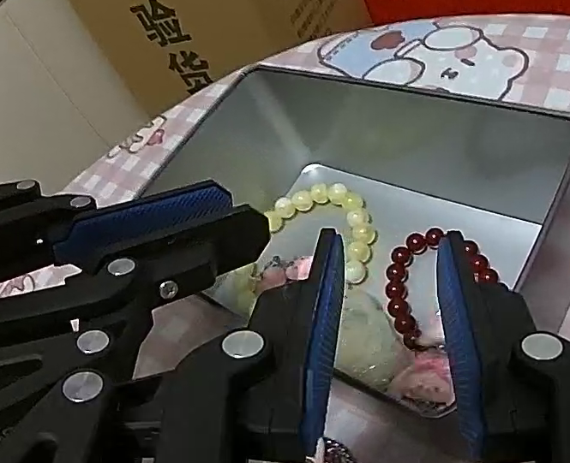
Question: Could you estimate how far the surface at (43, 114) is from the camera, in millimetres? No need to be exact. Answer in JSON.
Answer: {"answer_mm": 957}

Question: The surface at (517, 97) and the surface at (147, 287): which is further from the camera? Answer in JSON.
Answer: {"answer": "surface at (517, 97)"}

Question: What depth does the camera see the surface at (50, 38) at, in millimetres? No need to be exact. Answer in JSON.
Answer: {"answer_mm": 931}

Question: Has the surface at (567, 156) got more than 88 mm of space between it and the camera? Answer in JSON.
Answer: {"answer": true}

Question: Is the surface at (421, 335) located more distant from the camera compared to the surface at (327, 284)? Answer in JSON.
Answer: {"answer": true}

